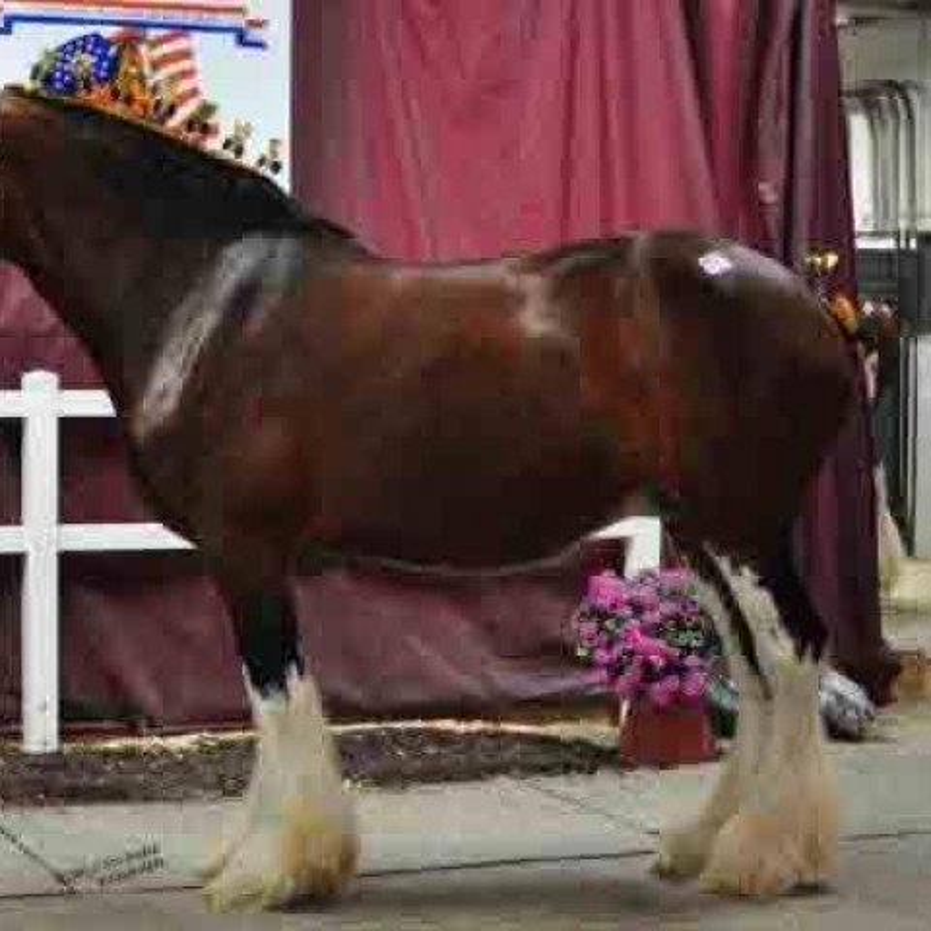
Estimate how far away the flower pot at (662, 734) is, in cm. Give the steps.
Endpoints: (619, 734), (715, 740)
Physical span ≈ 29.3 cm
Span in the image = √((715 − 619)² + (740 − 734)²) = 96 px
Focal length ≈ 2060 px
Distance from the camera = focal length × physical span / span in the image = 2060 × 29.3 / 96 = 628.7 cm
